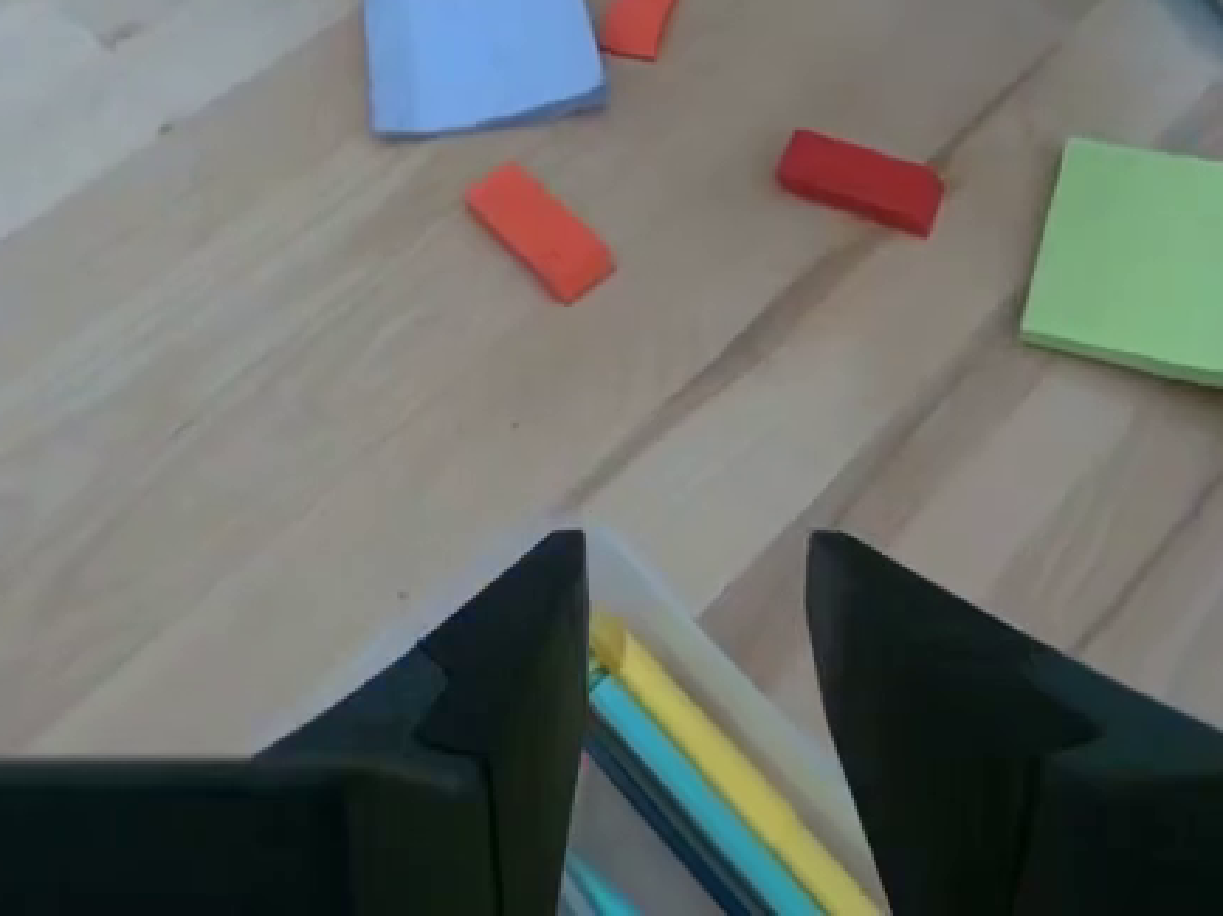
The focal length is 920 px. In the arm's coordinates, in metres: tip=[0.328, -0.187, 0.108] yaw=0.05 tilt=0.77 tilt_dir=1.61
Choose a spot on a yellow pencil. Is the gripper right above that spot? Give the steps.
Yellow pencil: pixel (621, 652)
Spot straight below the gripper: (659, 695)
Error right in the picture ≈ -0.009 m
Error up in the picture ≈ 0.009 m
Picture right, in the arm's axes = (cos(yaw), sin(yaw)) = (cos(0.05), sin(0.05)) = (0.999, 0.050)
Picture up, in the arm's axes = (-sin(yaw), cos(yaw)) = (-0.050, 0.999)
Move = error right × picture right + error up × picture up = -0.009 × (0.999, 0.050) + 0.009 × (-0.050, 0.999) = (-0.009, 0.009) m
New position = tip + move = (0.328, -0.187) + (-0.009, 0.009) = (0.319, -0.178) m
Distance to move = √((-0.009)² + 0.009²) = 0.013 m
Lined up (within 0.02 m)? 0.013 < 0.02, so yes
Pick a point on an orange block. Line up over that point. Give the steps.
Orange block: pixel (519, 212)
Spot straight below the gripper: (659, 695)
Error right in the picture ≈ -0.039 m
Error up in the picture ≈ 0.141 m
Picture right, in the arm's axes = (cos(yaw), sin(yaw)) = (cos(0.05), sin(0.05)) = (0.999, 0.050)
Picture up, in the arm's axes = (-sin(yaw), cos(yaw)) = (-0.050, 0.999)
Move = error right × picture right + error up × picture up = -0.039 × (0.999, 0.050) + 0.141 × (-0.050, 0.999) = (-0.046, 0.139) m
New position = tip + move = (0.328, -0.187) + (-0.046, 0.139) = (0.282, -0.048) m
Distance to move = √((-0.046)² + 0.139²) = 0.146 m
Lined up already (within 0.02 m)? 0.146 ≥ 0.02, so no
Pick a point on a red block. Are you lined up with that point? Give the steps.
Red block: pixel (841, 173)
Spot straight below the gripper: (659, 695)
Error right in the picture ≈ 0.058 m
Error up in the picture ≈ 0.154 m
Picture right, in the arm's axes = (cos(yaw), sin(yaw)) = (cos(0.05), sin(0.05)) = (0.999, 0.050)
Picture up, in the arm's axes = (-sin(yaw), cos(yaw)) = (-0.050, 0.999)
Move = error right × picture right + error up × picture up = 0.058 × (0.999, 0.050) + 0.154 × (-0.050, 0.999) = (0.050, 0.157) m
New position = tip + move = (0.328, -0.187) + (0.050, 0.157) = (0.378, -0.030) m
Distance to move = √(0.050² + 0.157²) = 0.165 m
Lined up (within 0.02 m)? 0.165 ≥ 0.02, so no
